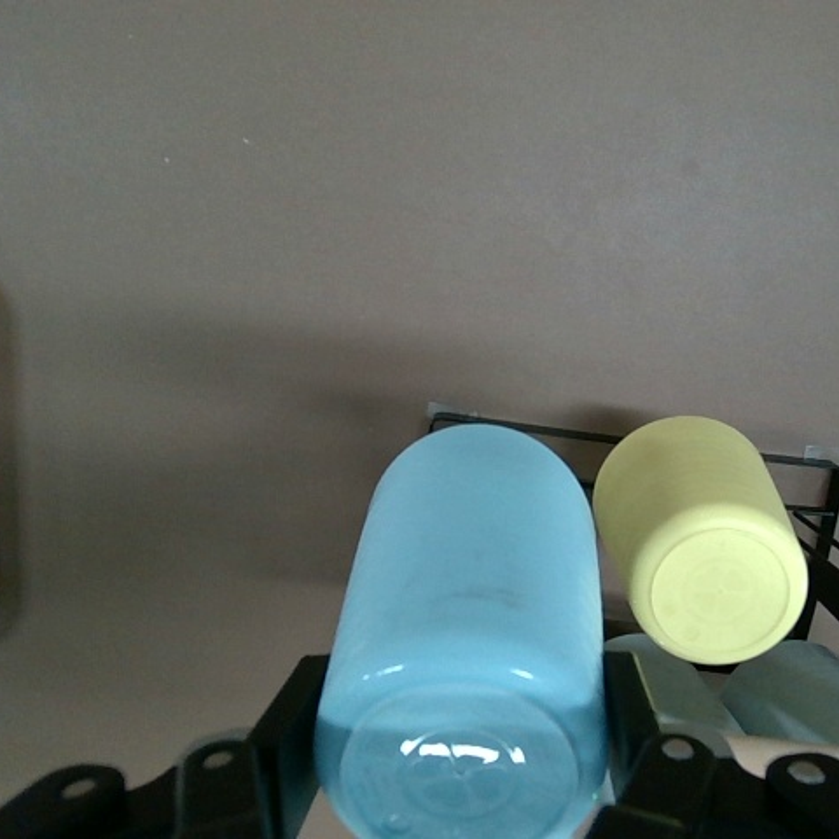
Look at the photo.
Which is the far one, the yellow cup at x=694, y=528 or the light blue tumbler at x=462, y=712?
Measured from the camera, the farther of the yellow cup at x=694, y=528 and the light blue tumbler at x=462, y=712 is the yellow cup.

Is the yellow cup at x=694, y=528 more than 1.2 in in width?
yes

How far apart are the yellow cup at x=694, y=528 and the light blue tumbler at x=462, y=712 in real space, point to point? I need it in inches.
The Euclidean distance from the yellow cup at x=694, y=528 to the light blue tumbler at x=462, y=712 measures 4.4 in.

